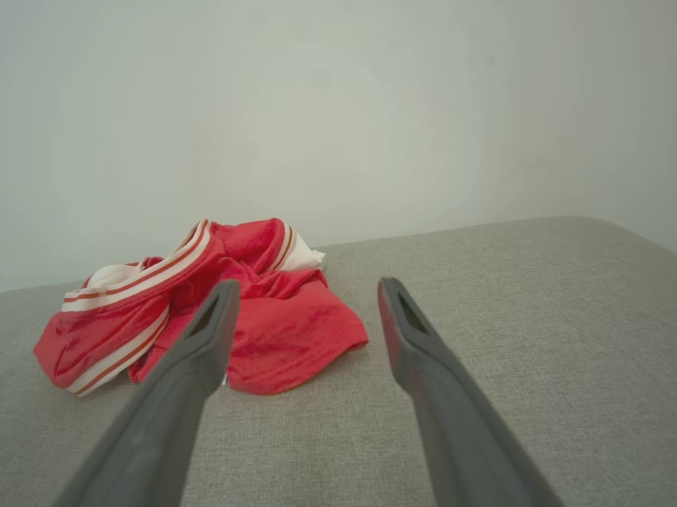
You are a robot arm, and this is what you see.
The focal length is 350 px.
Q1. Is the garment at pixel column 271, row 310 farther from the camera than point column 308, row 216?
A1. No

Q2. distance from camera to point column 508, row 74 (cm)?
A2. The camera is 55.9 centimetres from point column 508, row 74.

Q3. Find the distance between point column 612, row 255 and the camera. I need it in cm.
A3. Its depth is about 36.8 centimetres.

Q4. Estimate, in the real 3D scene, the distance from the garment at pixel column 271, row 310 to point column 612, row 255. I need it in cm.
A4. My estimate is 35.6 centimetres.

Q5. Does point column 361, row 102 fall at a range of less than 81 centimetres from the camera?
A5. Yes

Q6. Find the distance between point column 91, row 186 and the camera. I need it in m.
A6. About 0.626 metres.

